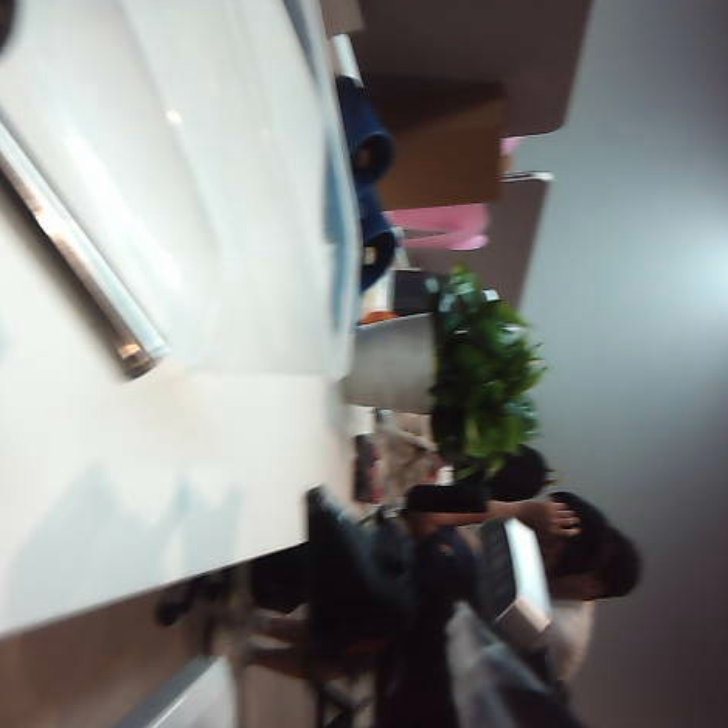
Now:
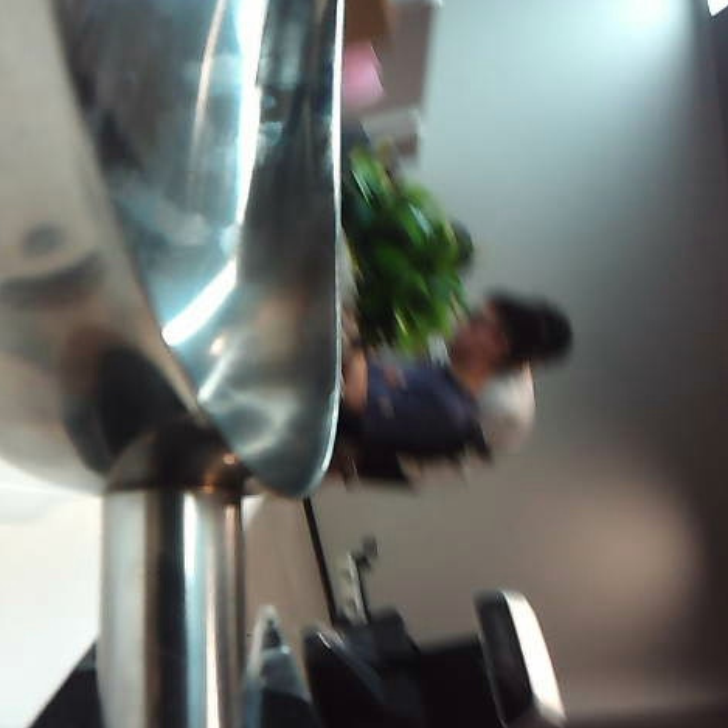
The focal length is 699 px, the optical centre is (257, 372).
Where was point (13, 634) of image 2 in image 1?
[115, 406]
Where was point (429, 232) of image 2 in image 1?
[510, 344]
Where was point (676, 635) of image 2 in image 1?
out of view
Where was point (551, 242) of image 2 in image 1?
[630, 486]
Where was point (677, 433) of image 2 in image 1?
out of view
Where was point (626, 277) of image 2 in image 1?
[707, 539]
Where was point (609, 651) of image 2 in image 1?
out of view
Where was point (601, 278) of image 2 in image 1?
[680, 535]
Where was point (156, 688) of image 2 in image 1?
moved
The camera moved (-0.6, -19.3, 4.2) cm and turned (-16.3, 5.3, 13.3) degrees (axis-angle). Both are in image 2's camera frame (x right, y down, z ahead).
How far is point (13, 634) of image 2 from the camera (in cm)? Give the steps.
In image 1: (115, 406)
Lens distortion: small
Corrected for the turn = (115, 406) rotated by (16.3, -5.3, -13.3) degrees = (31, 246)
Shift in y = 246 − 634 = -388 px
Pixels from centre = 246 − 372 = -126 px
Depth = (focal length × move down − pixels from centre × move ahead) / shift = (699 × (-19.3) − (-126) × 4.2) / (-388) = (-13490.7 − (-529.2)) / (-388) = -12961.5 / (-388) = 33.4 cm
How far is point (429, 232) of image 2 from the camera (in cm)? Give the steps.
In image 1: (510, 344)
Lens distortion: small
Corrected for the turn = (510, 344) rotated by (16.3, -5.3, -13.3) degrees = (416, 89)
Shift in y = 89 − 232 = -143 px
Pixels from centre = 89 − 372 = -283 px
Depth = (focal length × move down − pixels from centre × move ahead) / shift = (699 × (-19.3) − (-283) × 4.2) / (-143) = (-13490.7 − (-1188.6)) / (-143) = -12302.1 / (-143) = 86.0 cm
